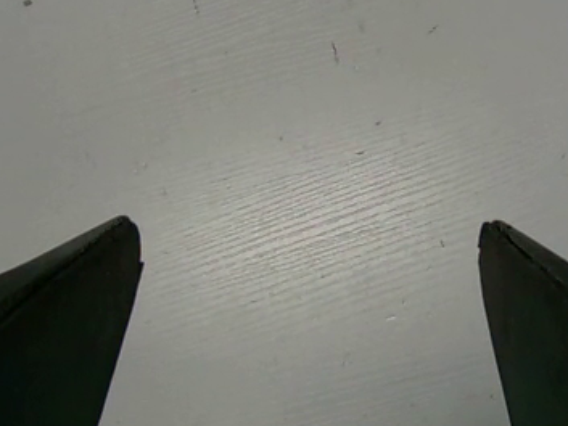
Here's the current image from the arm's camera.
Q: At what distance from the camera does the point at (375, 339) appear in inches? Answer in JSON.
A: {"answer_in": 14.3}
Q: Say the depth of the point at (132, 137). Use inches. Answer in JSON.
A: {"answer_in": 16.5}
Q: Okay, the point at (284, 131) versus the point at (47, 389): which one's closer to the camera? Answer in JSON.
A: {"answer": "point at (47, 389)"}
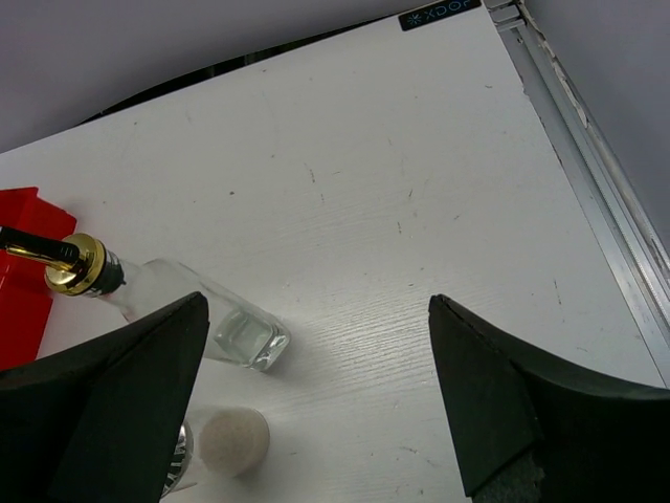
Q: At what distance from the camera does the point at (43, 255) appear in inches? Answer in JSON.
A: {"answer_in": 7.9}
Q: Say the depth of the point at (565, 442). Use inches. Answer in JSON.
A: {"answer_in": 2.5}
Q: Okay, the point at (269, 123) versus the point at (477, 270): which one's closer to the camera? Answer in JSON.
A: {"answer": "point at (477, 270)"}
